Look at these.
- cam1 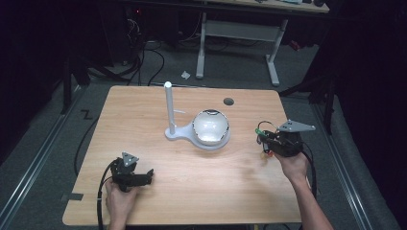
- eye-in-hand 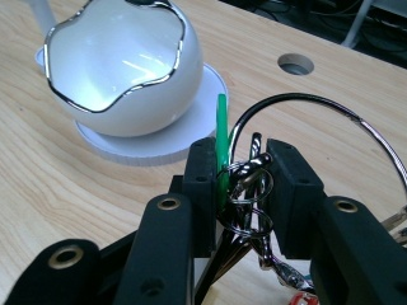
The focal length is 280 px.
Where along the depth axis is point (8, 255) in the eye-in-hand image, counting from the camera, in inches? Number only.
8.7
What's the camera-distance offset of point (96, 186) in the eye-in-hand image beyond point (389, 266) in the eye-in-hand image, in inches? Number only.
8.2
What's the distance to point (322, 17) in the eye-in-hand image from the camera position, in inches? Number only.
68.0
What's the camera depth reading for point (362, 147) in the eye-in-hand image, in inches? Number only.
11.2
